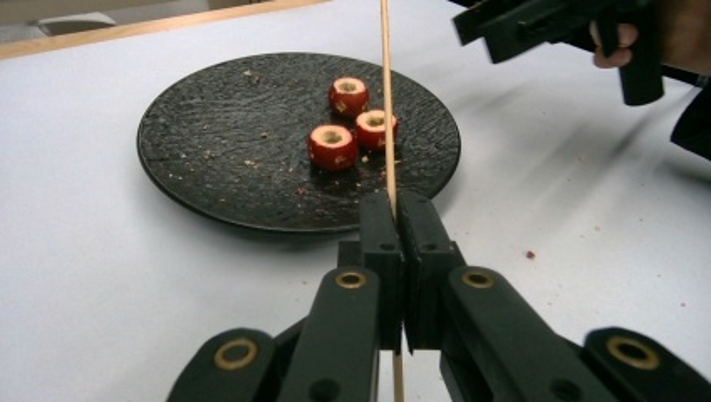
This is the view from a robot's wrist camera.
1. Estimate how far from the lens the black plate near (218, 151) is. Measure in meters.
0.229
2. depth of the surface at (565, 292)
Measure in meters.
0.191
3. Where along the depth axis is the surface at (654, 22), counting from the camera? Measure in meters.
0.227
4. how far away is the surface at (341, 136) from the camera in this shot
Measure in meters.
0.226
